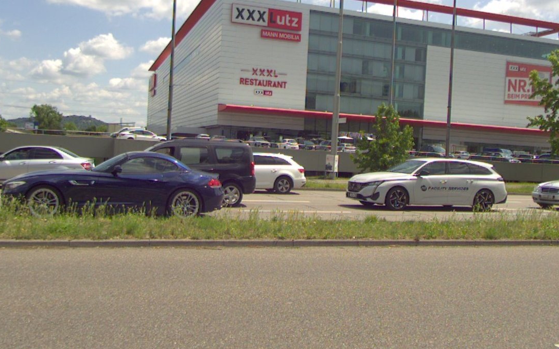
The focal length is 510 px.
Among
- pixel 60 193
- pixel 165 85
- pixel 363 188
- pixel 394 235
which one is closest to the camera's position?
pixel 394 235

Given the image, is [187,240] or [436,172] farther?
[436,172]

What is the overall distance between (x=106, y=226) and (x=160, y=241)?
0.89 m

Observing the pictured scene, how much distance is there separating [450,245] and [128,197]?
543 centimetres

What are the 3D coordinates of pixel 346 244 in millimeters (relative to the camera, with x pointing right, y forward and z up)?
(937, 7419, -968)

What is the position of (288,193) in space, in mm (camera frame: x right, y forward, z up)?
(274, 17746, -639)

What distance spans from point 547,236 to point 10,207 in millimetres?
8509

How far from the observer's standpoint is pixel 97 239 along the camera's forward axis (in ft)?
21.3

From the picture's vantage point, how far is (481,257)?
7.19 m

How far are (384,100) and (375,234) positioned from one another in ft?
92.8

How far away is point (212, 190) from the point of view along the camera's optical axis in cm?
958

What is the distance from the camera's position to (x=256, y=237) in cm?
712

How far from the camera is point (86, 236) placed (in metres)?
6.58

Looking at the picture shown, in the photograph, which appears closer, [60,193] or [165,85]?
[60,193]

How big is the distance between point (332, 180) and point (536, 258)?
639 inches

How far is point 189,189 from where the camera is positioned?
31.3 ft

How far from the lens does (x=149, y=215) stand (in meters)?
8.18

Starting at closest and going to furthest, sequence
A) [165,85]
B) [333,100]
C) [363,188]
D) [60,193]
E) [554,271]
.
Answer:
1. [554,271]
2. [60,193]
3. [363,188]
4. [165,85]
5. [333,100]

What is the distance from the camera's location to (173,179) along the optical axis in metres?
9.37

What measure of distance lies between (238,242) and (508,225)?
17.0 ft

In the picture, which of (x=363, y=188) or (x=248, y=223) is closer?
(x=248, y=223)

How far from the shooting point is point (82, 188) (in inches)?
346

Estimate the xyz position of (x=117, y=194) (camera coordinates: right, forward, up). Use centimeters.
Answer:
(-294, 898, -34)
